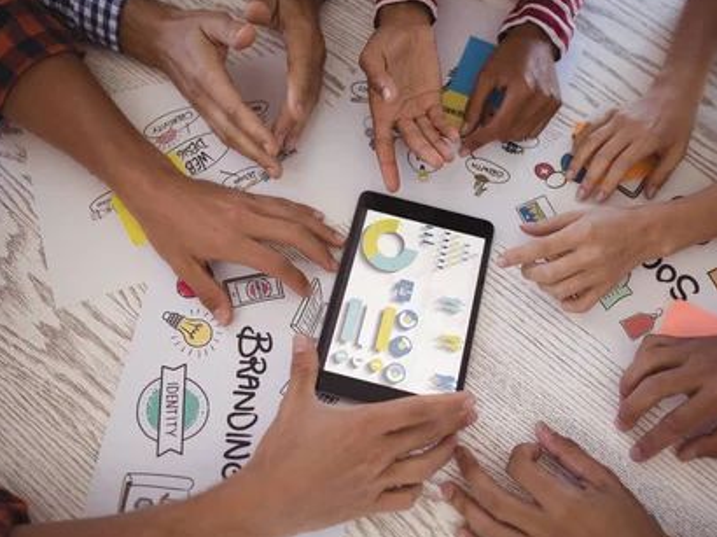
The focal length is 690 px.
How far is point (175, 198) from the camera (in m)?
0.63
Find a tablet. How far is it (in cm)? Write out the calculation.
Pixel: (403, 301)
Edge pixels: (366, 401), (438, 209)
Apparent span = √((438 − 366)² + (401 − 209)²) = 205 px
True span ≈ 18.5 cm
Depth = focal length × true span ÷ apparent span = 690 × 18.5 ÷ 205 = 62.3 cm
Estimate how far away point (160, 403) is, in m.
0.59
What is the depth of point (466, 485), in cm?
59.5
